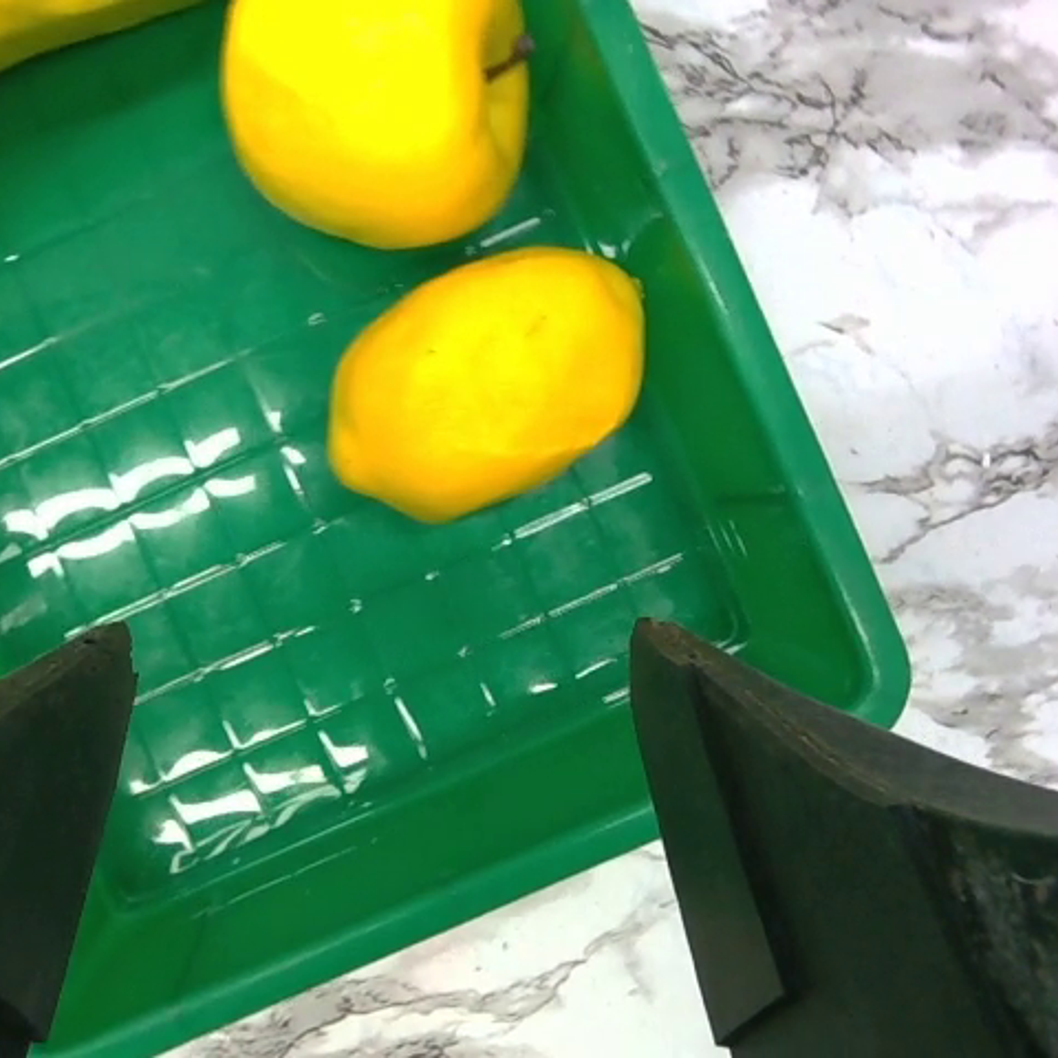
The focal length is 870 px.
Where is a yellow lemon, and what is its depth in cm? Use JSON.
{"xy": [503, 369], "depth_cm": 19.7}
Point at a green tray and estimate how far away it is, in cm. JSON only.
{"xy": [380, 743], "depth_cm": 26.5}
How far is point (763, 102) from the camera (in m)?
0.258
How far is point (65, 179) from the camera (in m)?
0.256
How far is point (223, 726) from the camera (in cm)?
26.5
